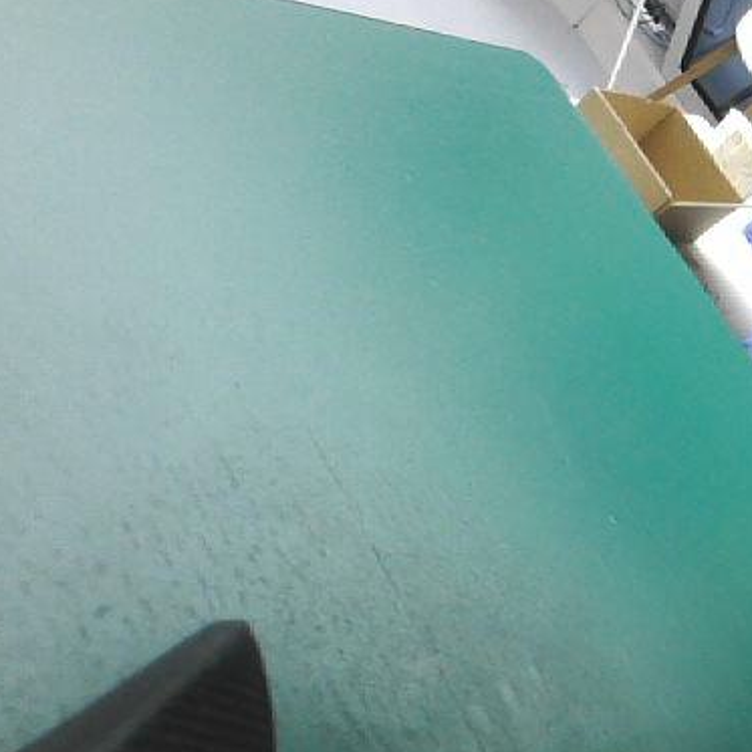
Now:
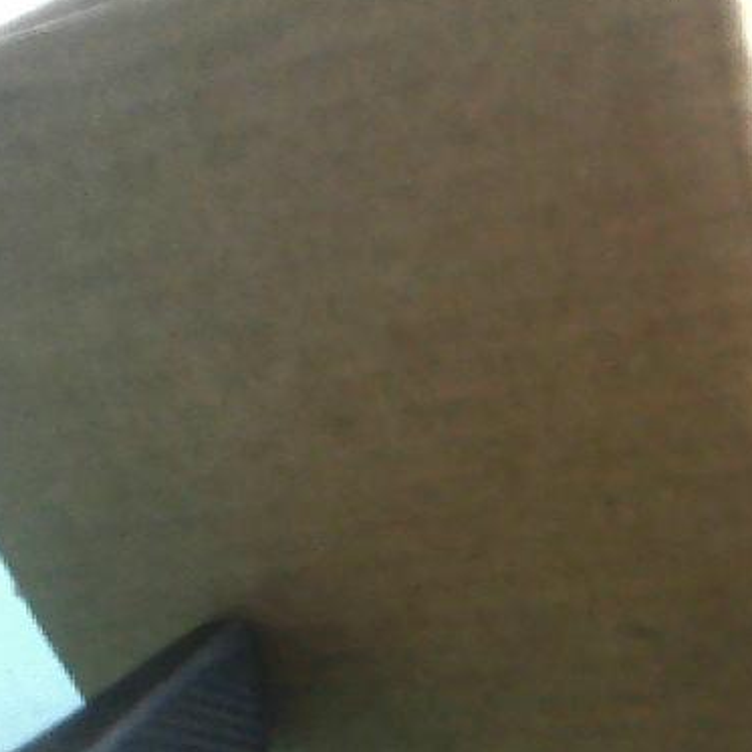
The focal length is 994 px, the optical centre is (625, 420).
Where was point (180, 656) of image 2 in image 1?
on the gripper
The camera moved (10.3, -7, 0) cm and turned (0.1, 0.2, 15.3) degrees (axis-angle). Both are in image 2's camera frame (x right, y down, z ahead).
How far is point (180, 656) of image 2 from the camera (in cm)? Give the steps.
Same point in image 1: it moves with the camera, so can't triangulate
Depth by eye ≈ 10.5 cm
